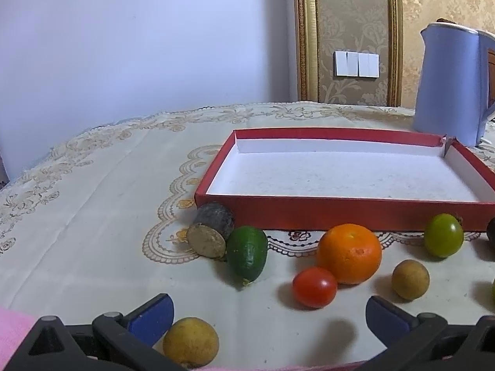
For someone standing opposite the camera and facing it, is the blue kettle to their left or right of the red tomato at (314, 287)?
left

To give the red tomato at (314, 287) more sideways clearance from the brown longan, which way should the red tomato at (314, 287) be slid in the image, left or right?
left

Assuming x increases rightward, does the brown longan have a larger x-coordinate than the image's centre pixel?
yes

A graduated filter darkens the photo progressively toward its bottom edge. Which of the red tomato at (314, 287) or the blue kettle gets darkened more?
the red tomato

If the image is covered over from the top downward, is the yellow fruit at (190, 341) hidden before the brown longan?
no

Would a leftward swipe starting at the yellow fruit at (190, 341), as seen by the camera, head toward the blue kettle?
no

